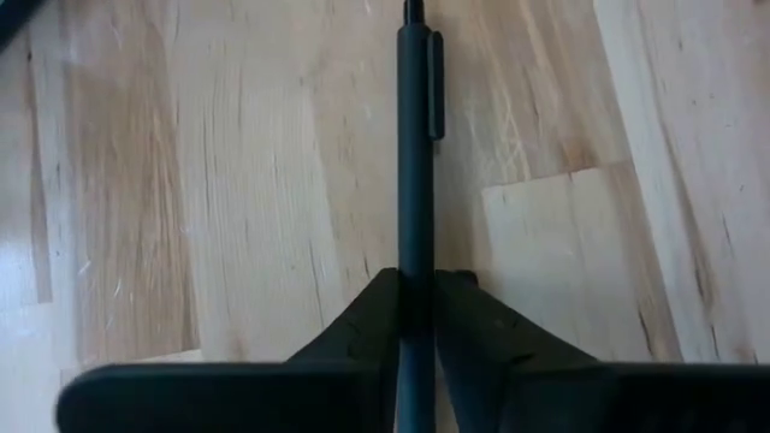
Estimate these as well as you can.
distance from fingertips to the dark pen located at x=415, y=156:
37 mm
